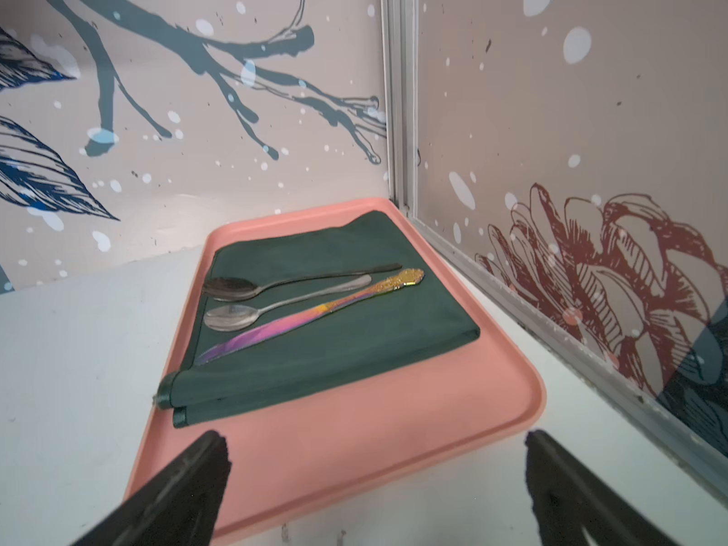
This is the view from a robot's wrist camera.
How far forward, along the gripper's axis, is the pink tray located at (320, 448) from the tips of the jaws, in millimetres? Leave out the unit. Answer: 67
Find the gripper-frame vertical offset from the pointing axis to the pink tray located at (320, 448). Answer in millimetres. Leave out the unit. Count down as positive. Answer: 97
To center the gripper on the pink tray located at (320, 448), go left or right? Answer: left
